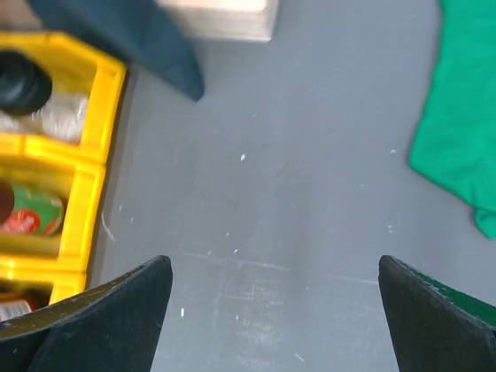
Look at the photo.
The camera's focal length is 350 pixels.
the bottle @ (30, 212) horizontal side vs hand: left
the yellow plastic compartment tray @ (80, 68) separation from fingertips (mm): 391
depth to the bottle @ (30, 212) (mm): 350
the green cloth @ (491, 141) from gripper fingertips (mm): 312
